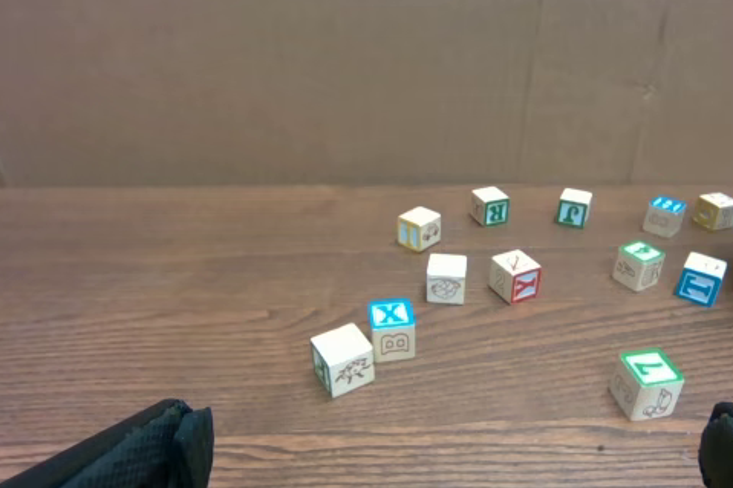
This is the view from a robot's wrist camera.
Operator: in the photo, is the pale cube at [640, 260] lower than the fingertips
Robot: no
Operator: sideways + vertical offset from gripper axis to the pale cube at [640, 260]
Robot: 16.9 cm to the right / 11.6 cm down
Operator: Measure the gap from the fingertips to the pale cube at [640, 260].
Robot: about 36.5 cm
